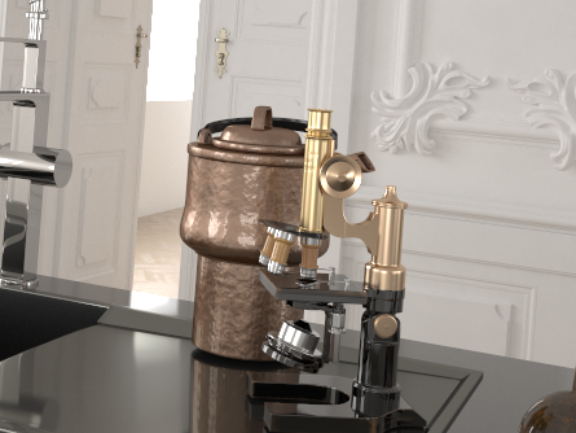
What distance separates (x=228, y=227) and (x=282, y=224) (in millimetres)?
137

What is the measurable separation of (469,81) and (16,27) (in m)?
1.80

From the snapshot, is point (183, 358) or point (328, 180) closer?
point (328, 180)

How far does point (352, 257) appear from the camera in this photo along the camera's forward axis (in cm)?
390

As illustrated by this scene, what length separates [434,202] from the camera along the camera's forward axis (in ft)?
12.4

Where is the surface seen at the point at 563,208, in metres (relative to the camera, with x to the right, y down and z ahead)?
(0.84, -0.04, 3.69)

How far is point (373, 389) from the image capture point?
1148 mm

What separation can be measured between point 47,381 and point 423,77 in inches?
108

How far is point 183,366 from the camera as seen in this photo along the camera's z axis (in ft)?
4.22

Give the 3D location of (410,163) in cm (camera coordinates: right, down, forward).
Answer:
(40, -17, 382)

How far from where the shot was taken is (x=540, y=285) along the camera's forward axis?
3727 mm

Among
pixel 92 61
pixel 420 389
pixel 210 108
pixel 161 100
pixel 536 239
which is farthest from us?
pixel 161 100

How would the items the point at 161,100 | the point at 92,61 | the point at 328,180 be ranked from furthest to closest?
the point at 161,100
the point at 92,61
the point at 328,180

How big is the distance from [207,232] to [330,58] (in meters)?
2.62

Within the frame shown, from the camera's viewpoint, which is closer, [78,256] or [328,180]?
[328,180]

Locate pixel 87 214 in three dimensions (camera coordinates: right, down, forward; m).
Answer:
(-0.89, 0.00, 5.07)

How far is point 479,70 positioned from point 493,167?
0.31 m

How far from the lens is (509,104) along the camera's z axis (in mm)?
3698

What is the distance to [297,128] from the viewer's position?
4.71ft

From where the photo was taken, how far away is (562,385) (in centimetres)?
135

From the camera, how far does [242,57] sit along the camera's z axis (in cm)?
455

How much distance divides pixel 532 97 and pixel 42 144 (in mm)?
2379
